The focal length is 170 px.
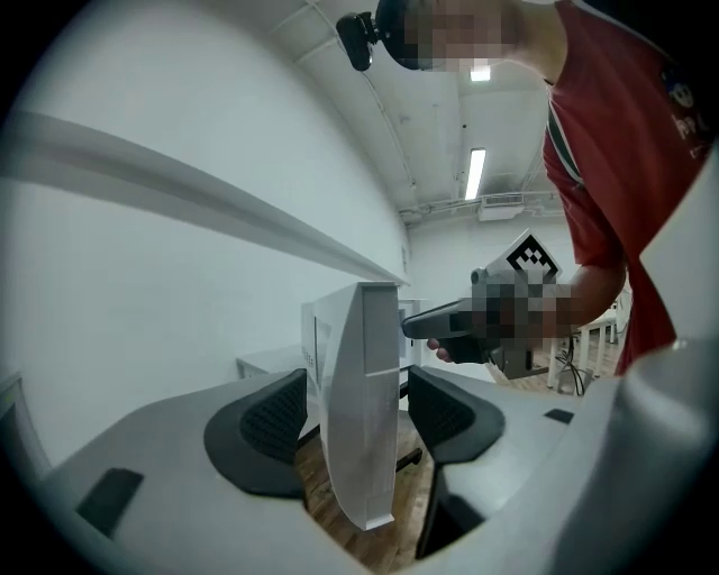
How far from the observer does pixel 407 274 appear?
372.0 cm

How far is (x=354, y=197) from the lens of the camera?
1.574 meters

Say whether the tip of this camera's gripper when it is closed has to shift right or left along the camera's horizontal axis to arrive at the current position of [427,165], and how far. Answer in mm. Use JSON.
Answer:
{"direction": "right", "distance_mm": 1109}

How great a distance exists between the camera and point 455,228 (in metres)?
3.760

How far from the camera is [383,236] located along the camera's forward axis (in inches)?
91.38

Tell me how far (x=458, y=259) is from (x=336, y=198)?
3.494 metres

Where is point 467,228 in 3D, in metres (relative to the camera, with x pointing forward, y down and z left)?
(3.625, -1.424, -2.580)

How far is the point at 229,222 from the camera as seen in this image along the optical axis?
0.668 m

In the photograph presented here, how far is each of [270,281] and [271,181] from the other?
1.747 ft

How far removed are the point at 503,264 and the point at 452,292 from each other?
4.076 metres

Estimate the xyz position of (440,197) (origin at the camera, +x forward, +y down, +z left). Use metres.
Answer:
(3.266, -1.971, -1.727)

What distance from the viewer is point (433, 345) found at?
20.4 cm

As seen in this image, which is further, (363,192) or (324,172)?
(363,192)

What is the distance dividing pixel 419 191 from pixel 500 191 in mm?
1901

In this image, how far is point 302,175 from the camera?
93.0cm

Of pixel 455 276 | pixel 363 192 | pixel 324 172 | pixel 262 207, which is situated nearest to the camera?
pixel 262 207

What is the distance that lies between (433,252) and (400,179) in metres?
2.042

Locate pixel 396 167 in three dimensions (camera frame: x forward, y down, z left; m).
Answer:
(2.326, -1.880, -0.534)

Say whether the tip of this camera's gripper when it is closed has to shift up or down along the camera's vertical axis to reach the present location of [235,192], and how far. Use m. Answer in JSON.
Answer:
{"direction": "up", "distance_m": 0.466}

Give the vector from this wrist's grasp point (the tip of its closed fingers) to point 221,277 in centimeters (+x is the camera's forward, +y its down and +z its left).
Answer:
(52.4, -9.3, 63.8)

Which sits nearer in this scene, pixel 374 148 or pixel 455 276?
pixel 374 148

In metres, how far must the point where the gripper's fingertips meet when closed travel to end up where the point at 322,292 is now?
1.221

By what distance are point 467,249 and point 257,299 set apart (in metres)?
4.268

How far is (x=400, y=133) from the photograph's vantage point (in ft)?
6.037

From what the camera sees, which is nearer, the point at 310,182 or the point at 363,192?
the point at 310,182

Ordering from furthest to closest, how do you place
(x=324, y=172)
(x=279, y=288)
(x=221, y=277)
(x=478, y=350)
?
(x=324, y=172)
(x=279, y=288)
(x=221, y=277)
(x=478, y=350)

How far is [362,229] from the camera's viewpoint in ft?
5.526
